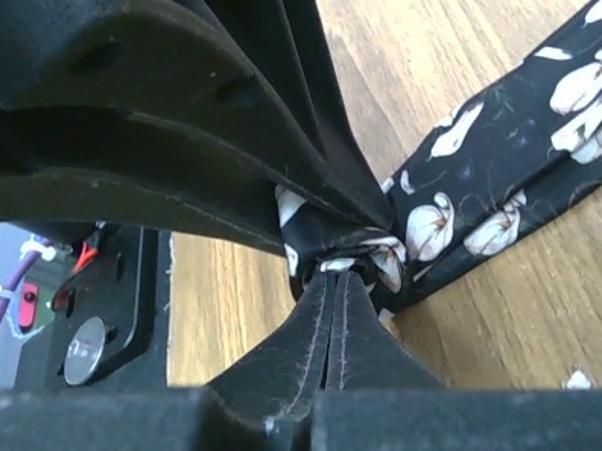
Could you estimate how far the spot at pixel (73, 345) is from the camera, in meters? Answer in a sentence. The spot at pixel (73, 345) sits 0.287 m from the camera.
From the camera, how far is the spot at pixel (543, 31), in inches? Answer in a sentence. The range from the camera to the spot at pixel (543, 31) is 6.8 in.
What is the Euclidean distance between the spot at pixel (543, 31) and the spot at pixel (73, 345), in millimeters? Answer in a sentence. The segment joining the spot at pixel (543, 31) and the spot at pixel (73, 345) has a length of 240 mm.
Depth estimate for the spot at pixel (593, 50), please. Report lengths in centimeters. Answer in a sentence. Relative to the camera, the spot at pixel (593, 50) sits at a depth of 14.4 cm.
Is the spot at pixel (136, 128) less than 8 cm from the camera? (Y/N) N.
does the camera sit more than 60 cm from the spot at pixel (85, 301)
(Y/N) N.
